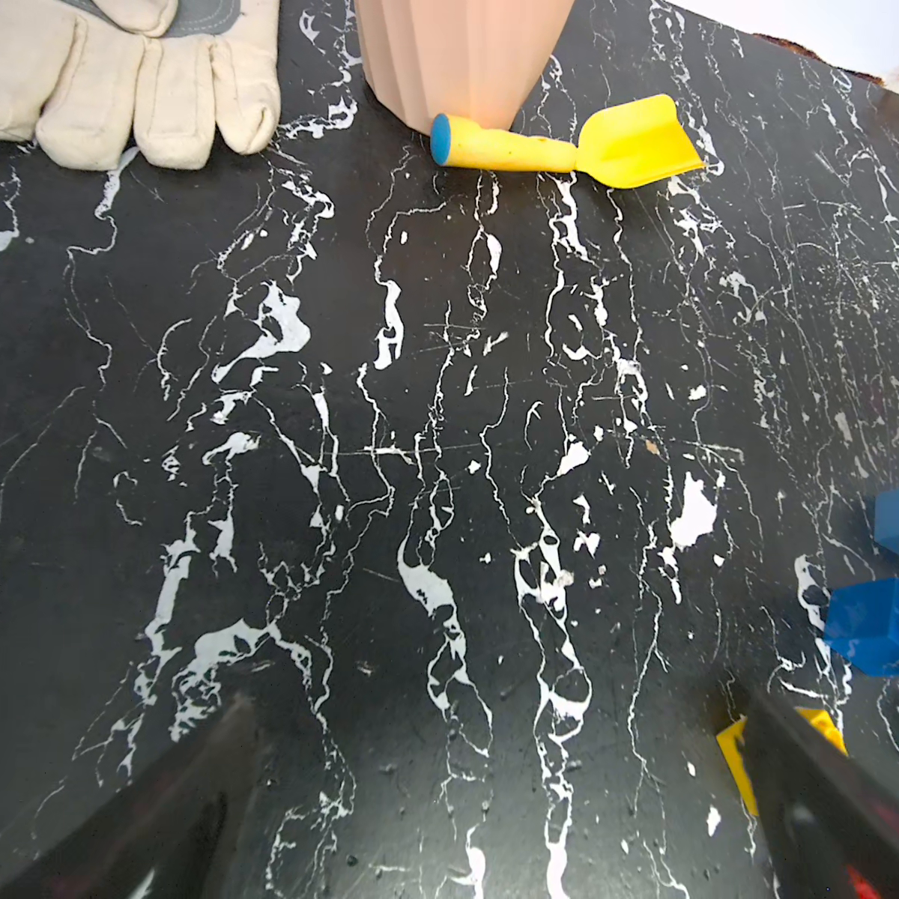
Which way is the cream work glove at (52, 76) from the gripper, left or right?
Left
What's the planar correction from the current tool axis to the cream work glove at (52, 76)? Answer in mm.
Left: 223 millimeters, up: 126 millimeters
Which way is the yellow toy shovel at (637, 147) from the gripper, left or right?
Right
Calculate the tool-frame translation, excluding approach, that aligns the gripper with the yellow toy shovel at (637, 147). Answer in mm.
Right: 97 millimeters, up: 99 millimeters
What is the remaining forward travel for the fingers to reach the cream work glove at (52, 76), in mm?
235 millimeters
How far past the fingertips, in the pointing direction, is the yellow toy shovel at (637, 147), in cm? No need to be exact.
35 centimeters
